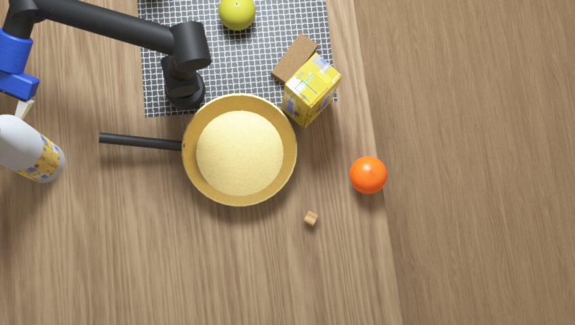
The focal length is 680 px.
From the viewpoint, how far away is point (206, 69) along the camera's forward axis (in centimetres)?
148.9

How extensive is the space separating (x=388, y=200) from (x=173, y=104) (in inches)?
38.82

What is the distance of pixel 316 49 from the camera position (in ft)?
4.916

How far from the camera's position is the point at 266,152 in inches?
57.47

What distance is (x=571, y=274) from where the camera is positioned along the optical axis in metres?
2.200

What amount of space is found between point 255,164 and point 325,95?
22.8 cm

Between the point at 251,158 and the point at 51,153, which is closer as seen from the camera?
the point at 51,153

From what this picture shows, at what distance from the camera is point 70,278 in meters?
1.395

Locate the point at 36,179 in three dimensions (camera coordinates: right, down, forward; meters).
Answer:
(-0.508, 0.034, 1.378)

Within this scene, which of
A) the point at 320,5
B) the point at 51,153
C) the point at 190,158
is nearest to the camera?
the point at 51,153

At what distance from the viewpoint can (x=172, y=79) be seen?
132.9 centimetres

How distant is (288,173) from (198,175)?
190mm

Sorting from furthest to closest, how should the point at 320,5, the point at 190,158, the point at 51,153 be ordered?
the point at 320,5, the point at 190,158, the point at 51,153

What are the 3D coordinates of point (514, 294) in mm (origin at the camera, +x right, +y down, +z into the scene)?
(726, 422, 2179)

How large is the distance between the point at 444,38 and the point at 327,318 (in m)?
1.267

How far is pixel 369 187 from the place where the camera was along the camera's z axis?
1399mm

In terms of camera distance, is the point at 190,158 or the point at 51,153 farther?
the point at 190,158

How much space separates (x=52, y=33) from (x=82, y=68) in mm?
105

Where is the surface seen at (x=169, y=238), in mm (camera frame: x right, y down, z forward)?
(-247, 159, 1420)

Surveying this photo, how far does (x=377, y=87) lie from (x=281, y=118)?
91.0 cm

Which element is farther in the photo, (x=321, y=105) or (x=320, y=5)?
(x=320, y=5)

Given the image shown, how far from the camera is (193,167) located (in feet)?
4.685

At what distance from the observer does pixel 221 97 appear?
143.4 centimetres
